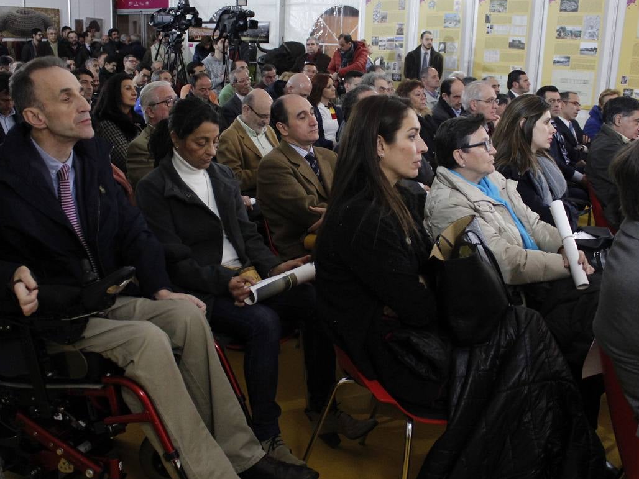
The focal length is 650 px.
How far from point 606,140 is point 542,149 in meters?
0.94

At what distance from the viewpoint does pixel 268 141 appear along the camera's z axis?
4.16 meters

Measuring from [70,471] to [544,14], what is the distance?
8370 mm

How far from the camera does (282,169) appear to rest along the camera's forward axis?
9.74 feet

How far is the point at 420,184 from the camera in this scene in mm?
3141

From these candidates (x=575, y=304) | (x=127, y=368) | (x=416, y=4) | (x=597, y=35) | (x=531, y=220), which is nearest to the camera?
(x=127, y=368)

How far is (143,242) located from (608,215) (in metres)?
2.60

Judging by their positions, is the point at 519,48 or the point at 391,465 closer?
the point at 391,465

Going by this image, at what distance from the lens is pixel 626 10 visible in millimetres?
7845

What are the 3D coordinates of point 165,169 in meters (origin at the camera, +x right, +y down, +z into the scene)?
(-0.59, -0.27, 2.51)

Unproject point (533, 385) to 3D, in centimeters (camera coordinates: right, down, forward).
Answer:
(60, 41, 182)

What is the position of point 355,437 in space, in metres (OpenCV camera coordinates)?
(0.14, 0.76, 2.51)

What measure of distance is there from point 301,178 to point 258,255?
517 millimetres

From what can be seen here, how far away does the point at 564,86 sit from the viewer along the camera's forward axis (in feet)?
27.8

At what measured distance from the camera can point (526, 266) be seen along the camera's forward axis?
240 cm

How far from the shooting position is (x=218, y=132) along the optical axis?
260 cm

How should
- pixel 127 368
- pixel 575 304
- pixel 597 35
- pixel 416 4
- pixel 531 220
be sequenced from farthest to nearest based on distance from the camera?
pixel 416 4
pixel 597 35
pixel 531 220
pixel 575 304
pixel 127 368

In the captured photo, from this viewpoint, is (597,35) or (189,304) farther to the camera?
(597,35)

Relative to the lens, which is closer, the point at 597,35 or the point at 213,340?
the point at 213,340

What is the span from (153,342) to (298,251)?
125cm

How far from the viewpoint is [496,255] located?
94.8 inches

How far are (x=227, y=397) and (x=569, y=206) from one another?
2.58 m

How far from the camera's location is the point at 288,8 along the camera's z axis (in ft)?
38.2
